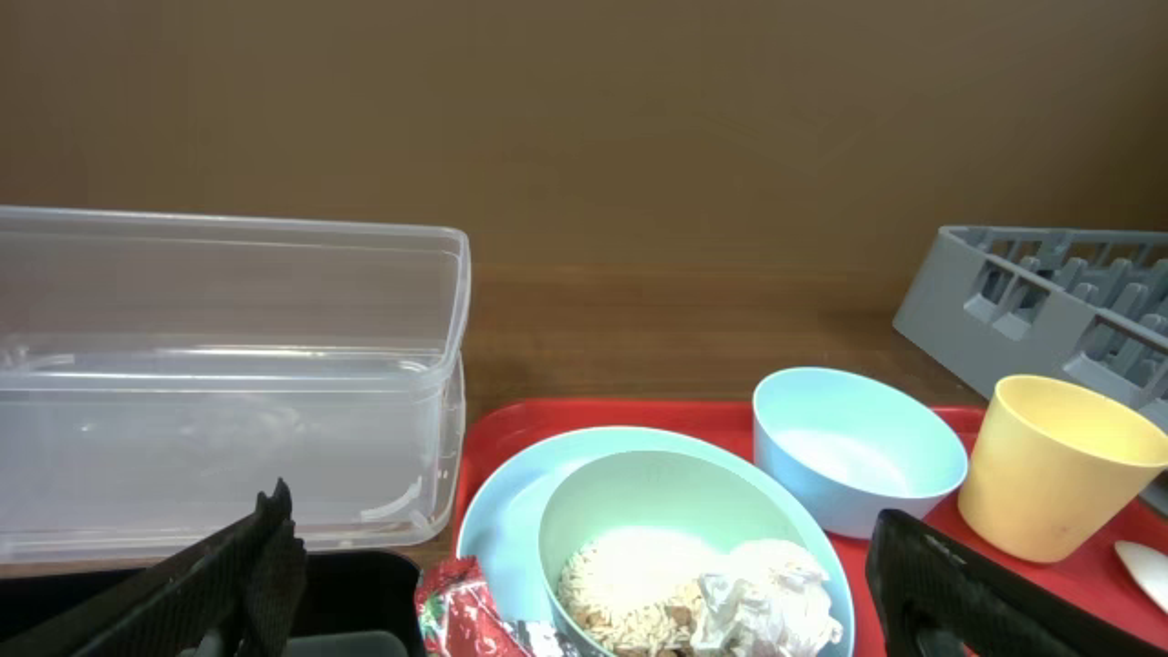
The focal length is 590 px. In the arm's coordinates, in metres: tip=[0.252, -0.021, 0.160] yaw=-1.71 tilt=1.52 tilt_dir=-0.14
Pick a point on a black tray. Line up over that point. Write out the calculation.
Black tray: pixel (362, 583)
Going straight down, the gripper lands: below the image
Error right in the image: about -0.078 m
Error up in the image: about 0.096 m
Image right, in the arm's axes = (cos(yaw), sin(yaw)) = (cos(-1.71), sin(-1.71)) = (-0.139, -0.990)
Image up, in the arm's axes = (-sin(yaw), cos(yaw)) = (0.990, -0.139)
Move = error right * image right + error up * image up = -0.078 * (-0.139, -0.990) + 0.096 * (0.990, -0.139) = (0.106, 0.064) m
New position = tip + move = (0.252, -0.021) + (0.106, 0.064) = (0.358, 0.043) m
Length of the move = sqrt(0.106^2 + 0.064^2) = 0.124 m
Lined up before the move (within 0.02 m)? 0.124 >= 0.02, so no
